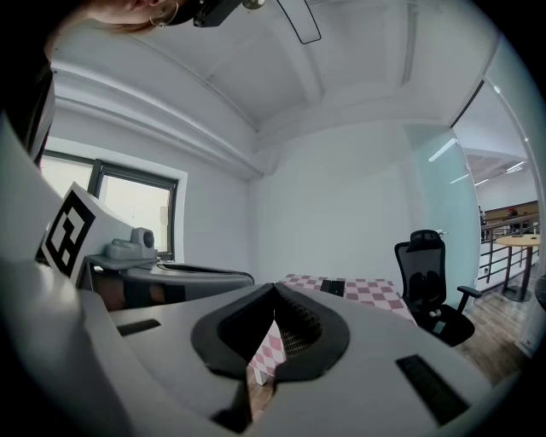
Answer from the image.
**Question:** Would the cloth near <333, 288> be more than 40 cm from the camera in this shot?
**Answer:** Yep

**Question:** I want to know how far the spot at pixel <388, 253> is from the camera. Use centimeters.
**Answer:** The spot at pixel <388, 253> has a depth from the camera of 113.7 cm.

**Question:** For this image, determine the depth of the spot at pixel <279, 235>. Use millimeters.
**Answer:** The camera is separated from the spot at pixel <279, 235> by 1786 mm.

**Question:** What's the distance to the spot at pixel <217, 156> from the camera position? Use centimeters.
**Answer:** From the viewpoint of this photo, the spot at pixel <217, 156> is 136.1 cm away.

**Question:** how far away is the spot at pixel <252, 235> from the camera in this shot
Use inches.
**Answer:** Along the camera's viewing axis, the spot at pixel <252, 235> is 78.9 in out.

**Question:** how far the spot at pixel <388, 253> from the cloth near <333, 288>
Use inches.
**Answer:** The Euclidean distance from the spot at pixel <388, 253> to the cloth near <333, 288> measures 43.9 in.

